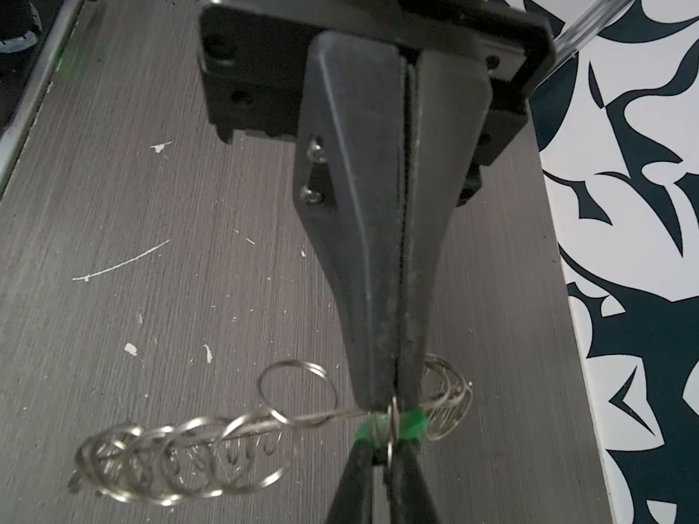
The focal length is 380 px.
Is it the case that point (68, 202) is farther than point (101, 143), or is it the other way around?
point (101, 143)

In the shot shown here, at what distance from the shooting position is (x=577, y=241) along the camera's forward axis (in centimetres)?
62.2

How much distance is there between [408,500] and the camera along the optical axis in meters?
0.07

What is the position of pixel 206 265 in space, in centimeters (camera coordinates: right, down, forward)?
(-13.9, 0.2, 38.7)

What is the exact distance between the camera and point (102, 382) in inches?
12.91

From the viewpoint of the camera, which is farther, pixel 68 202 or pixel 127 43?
pixel 127 43

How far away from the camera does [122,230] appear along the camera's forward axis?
0.37 m

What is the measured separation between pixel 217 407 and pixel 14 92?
32.1cm

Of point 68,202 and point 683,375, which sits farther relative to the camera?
point 683,375

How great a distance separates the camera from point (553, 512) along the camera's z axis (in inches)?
18.02

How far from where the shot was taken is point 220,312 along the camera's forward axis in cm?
38.0

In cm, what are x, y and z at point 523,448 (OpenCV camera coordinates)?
(22.2, 22.1, 46.8)

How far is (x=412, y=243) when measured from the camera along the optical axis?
0.281ft

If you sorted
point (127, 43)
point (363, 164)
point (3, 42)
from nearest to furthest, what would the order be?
point (363, 164), point (3, 42), point (127, 43)

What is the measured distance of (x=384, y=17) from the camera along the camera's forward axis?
90 mm

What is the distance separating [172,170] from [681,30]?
28.50 inches

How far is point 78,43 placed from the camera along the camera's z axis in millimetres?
407

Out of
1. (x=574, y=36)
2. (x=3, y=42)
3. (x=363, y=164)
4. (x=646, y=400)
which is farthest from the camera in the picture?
(x=574, y=36)

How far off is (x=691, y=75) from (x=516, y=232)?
1.049 ft

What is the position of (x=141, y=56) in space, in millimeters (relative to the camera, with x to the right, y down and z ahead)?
(-227, -214, 430)

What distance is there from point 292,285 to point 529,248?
0.40m

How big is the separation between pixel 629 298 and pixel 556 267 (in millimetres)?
112

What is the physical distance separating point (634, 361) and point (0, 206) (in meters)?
0.75
